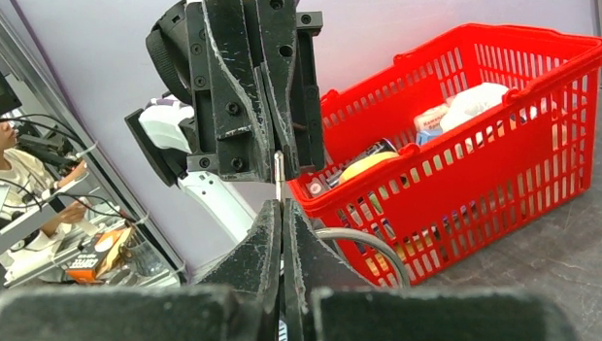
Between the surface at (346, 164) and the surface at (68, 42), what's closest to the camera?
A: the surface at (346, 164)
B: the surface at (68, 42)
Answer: B: the surface at (68, 42)
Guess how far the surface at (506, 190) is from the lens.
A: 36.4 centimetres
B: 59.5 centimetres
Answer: B: 59.5 centimetres
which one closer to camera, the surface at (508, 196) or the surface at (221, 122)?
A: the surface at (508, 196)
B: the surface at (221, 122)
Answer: B: the surface at (221, 122)
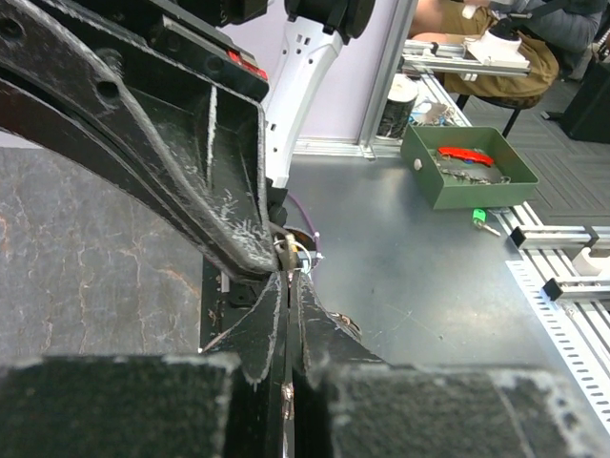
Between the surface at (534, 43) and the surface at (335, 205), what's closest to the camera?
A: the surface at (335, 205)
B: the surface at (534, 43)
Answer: A: the surface at (335, 205)
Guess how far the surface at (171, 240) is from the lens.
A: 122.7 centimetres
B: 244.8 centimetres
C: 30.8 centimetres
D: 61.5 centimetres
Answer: D: 61.5 centimetres
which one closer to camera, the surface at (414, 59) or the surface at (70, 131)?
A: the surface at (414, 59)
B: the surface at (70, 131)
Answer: B: the surface at (70, 131)
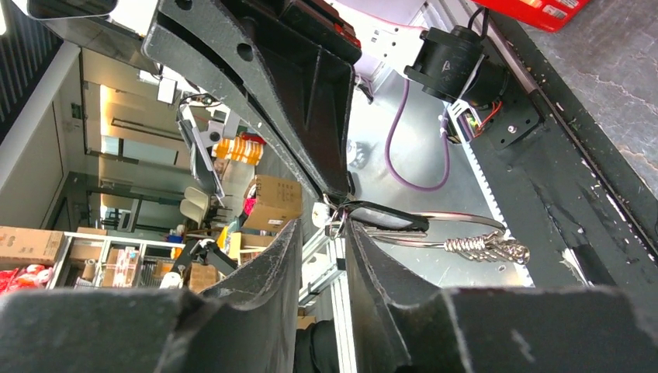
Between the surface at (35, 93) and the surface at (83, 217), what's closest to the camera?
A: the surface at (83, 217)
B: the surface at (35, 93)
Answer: B: the surface at (35, 93)
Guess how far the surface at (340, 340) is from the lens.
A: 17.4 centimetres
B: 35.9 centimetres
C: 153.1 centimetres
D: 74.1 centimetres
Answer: D: 74.1 centimetres
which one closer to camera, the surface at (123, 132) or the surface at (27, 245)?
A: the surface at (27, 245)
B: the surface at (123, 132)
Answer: A: the surface at (27, 245)
